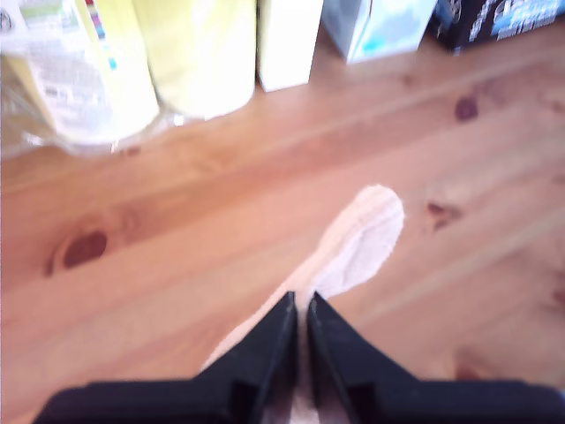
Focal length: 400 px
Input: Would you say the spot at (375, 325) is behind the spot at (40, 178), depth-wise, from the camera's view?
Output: No
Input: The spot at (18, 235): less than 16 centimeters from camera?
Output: No
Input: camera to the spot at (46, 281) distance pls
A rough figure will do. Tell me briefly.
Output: I'd say 32 centimeters.
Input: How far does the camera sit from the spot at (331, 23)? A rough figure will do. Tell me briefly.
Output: 47 centimeters.
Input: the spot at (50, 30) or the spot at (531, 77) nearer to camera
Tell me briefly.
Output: Closer: the spot at (50, 30)
